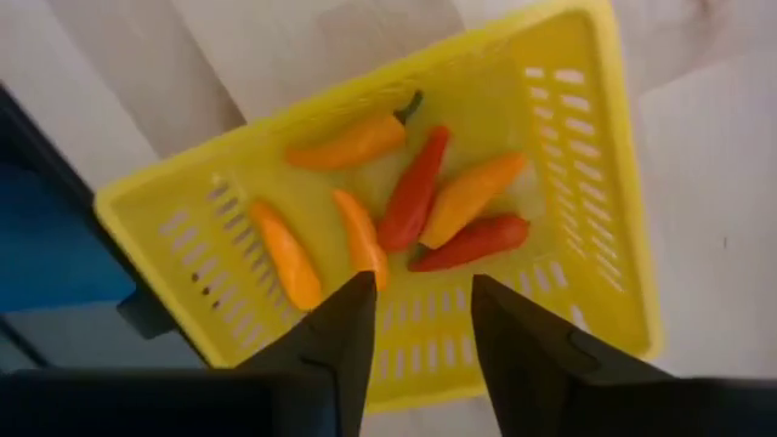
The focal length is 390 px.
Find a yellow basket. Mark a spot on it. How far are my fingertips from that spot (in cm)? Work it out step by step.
Where the fingertips would meet: at (429, 287), depth ≈ 10.9 cm
Yellow basket: at (571, 145), depth ≈ 11.8 cm
Forward = object depth − fingertip depth = 11.8 − 10.9 = 0.9 cm
Right of the fingertips ≈ 4.4 cm
Down from the fingertips ≈ -4.1 cm
Distance = √(forward² + right² + down²) = √(0.9² + 4.4² + (-4.1)²) = 6.1 cm
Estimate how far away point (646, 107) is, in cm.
14.3
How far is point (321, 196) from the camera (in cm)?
17.0
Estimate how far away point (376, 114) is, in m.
0.14
